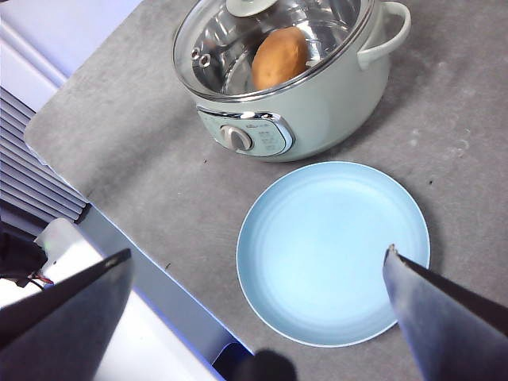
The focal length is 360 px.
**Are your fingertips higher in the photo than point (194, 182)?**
no

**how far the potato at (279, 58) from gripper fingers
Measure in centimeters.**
34.1

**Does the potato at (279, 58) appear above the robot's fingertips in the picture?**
yes

